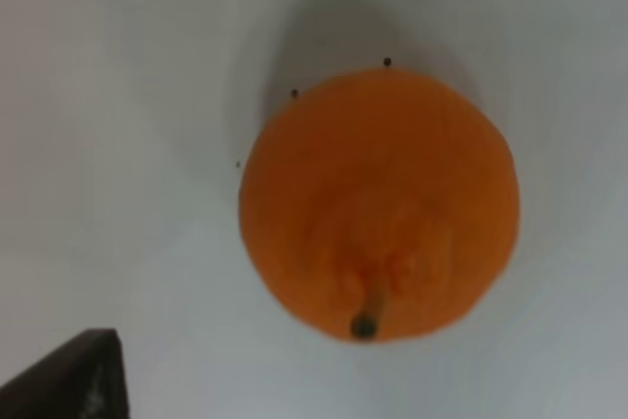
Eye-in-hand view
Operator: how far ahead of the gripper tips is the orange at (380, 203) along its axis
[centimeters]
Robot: 5.4cm
